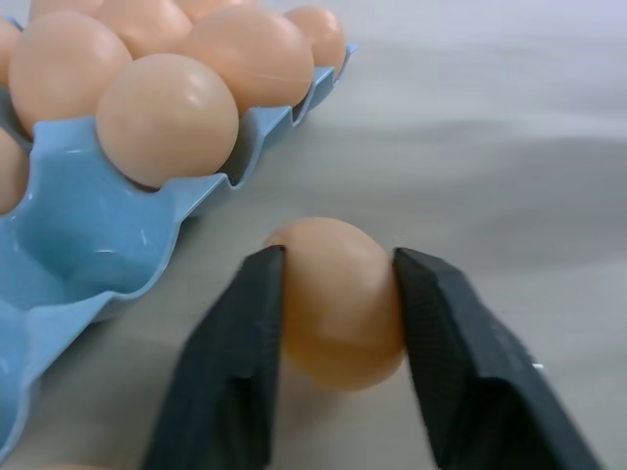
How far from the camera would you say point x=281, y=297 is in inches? 3.5 inches
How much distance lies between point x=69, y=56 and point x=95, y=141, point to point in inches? 1.4 inches
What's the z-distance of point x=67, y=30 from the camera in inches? 5.2 inches
